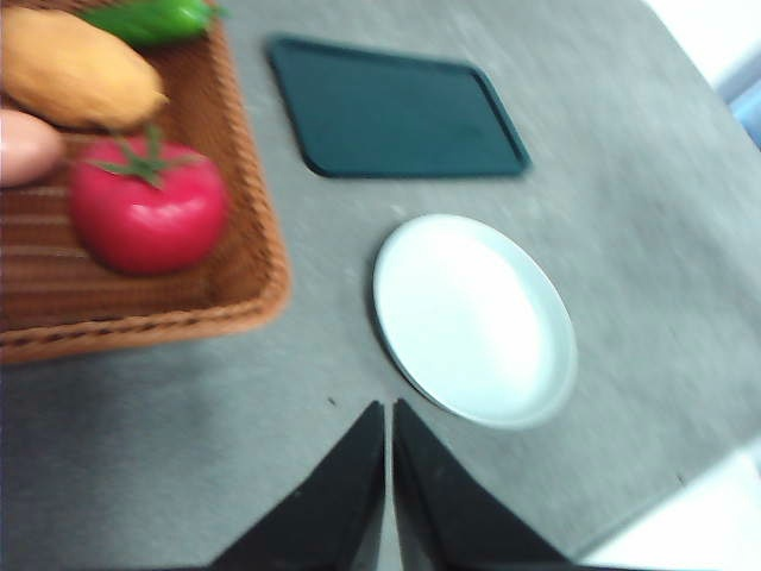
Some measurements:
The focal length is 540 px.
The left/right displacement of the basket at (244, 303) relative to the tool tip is 8.1 centimetres to the left.
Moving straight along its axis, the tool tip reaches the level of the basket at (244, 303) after 17.0 centimetres.
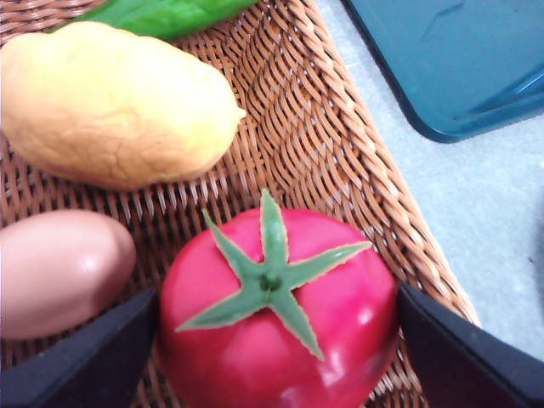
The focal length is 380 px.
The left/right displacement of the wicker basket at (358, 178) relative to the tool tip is 3.2 centimetres to the right.
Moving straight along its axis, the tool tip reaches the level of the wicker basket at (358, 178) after 4.9 centimetres.
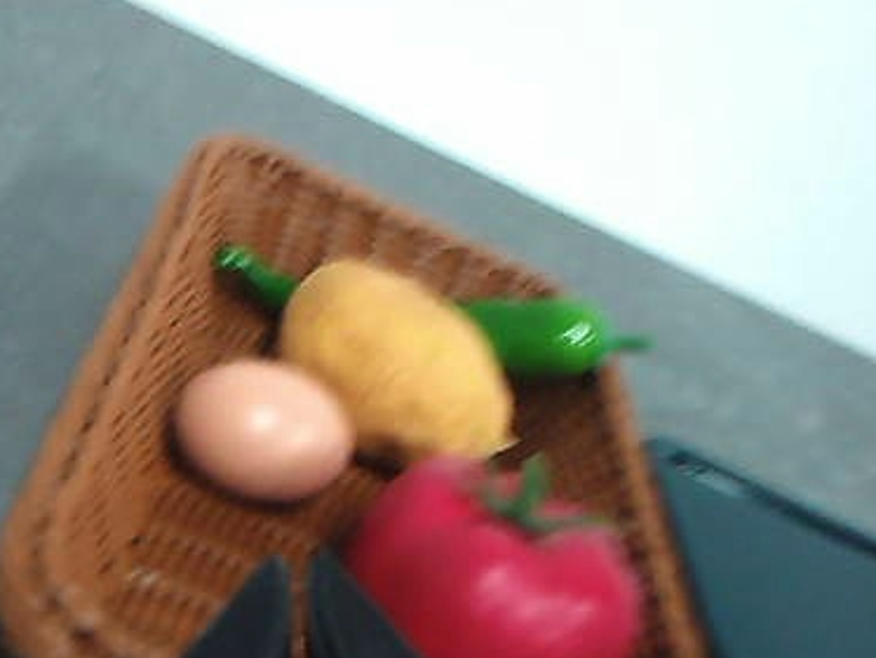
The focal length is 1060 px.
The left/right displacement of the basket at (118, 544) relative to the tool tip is 5.2 centimetres to the left.
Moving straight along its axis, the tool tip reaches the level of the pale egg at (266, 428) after 19.1 centimetres.
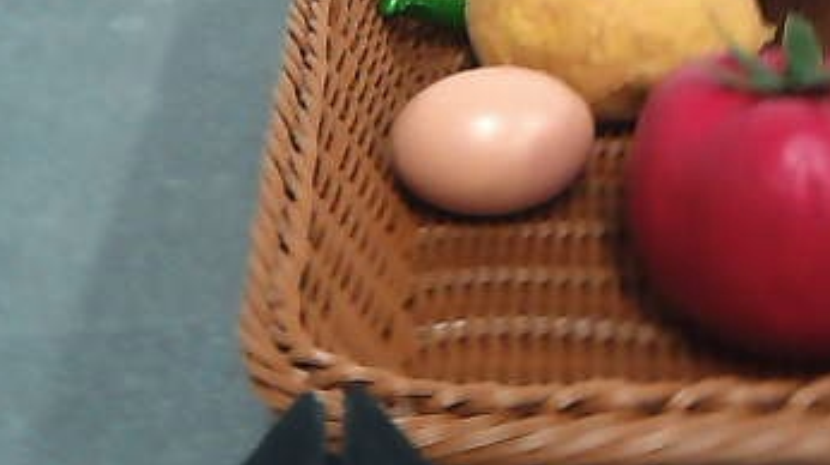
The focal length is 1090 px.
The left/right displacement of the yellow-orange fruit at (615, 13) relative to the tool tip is 8.3 centimetres to the right.
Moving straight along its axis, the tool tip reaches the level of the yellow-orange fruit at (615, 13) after 21.7 centimetres.
